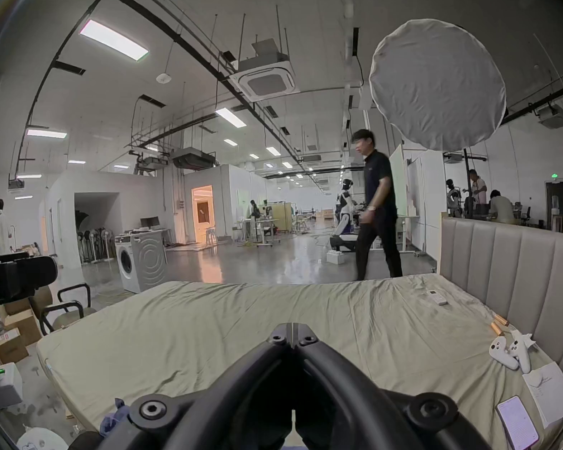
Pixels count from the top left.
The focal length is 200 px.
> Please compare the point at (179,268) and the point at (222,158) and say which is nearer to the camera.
point at (179,268)
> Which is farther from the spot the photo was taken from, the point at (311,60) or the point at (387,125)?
point at (387,125)
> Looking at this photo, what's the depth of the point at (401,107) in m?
0.98
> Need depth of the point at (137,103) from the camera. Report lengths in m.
5.00
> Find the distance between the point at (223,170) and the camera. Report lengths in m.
7.50
